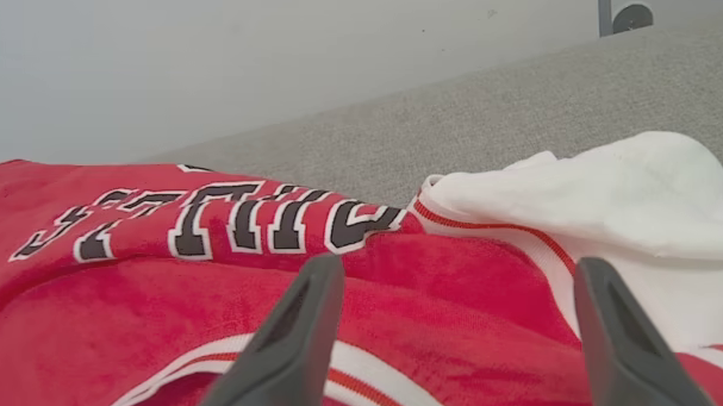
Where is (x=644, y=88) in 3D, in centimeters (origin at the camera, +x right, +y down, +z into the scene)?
(14.3, -5.8, 27.9)

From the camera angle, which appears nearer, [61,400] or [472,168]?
[61,400]

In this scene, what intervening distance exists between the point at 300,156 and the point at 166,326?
5.68 inches

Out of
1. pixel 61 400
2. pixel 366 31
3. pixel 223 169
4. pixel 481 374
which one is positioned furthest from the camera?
pixel 366 31

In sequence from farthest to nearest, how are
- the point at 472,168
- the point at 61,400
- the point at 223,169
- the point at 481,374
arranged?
the point at 223,169 > the point at 472,168 > the point at 61,400 > the point at 481,374

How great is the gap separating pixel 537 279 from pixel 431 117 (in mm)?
155

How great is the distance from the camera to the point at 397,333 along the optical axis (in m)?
0.164

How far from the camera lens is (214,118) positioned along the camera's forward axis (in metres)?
0.542

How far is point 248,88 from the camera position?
528 millimetres

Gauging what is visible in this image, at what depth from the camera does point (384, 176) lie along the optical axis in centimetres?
28.8

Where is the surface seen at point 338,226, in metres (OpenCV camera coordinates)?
(-0.007, 0.008, 0.195)

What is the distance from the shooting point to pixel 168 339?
0.196 metres

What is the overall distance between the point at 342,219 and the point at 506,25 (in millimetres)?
363

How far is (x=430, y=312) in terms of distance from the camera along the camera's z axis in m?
0.171

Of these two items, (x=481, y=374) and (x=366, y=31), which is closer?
(x=481, y=374)

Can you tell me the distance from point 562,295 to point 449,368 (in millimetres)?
46

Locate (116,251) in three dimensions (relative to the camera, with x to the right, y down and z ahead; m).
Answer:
(-0.085, 0.017, 0.221)

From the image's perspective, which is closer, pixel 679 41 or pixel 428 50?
pixel 679 41

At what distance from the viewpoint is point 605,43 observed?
0.327 m

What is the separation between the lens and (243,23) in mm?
491

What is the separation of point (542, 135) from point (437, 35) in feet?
0.824

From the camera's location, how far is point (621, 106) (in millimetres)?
273

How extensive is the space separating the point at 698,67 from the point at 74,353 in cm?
30.2
